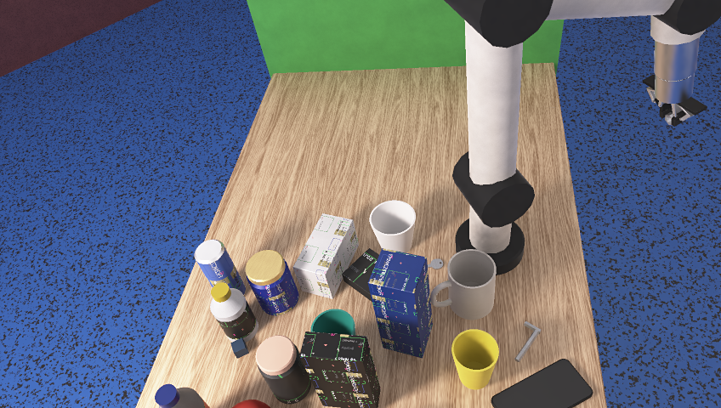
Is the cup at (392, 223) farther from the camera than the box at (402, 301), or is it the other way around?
the cup

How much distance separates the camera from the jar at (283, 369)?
80.1 cm

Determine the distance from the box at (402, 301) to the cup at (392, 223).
30.0 cm

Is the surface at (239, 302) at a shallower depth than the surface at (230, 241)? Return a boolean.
true

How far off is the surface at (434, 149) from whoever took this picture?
123.3 cm

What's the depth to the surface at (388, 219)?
106.3 cm

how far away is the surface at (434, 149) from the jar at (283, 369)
62.8 cm

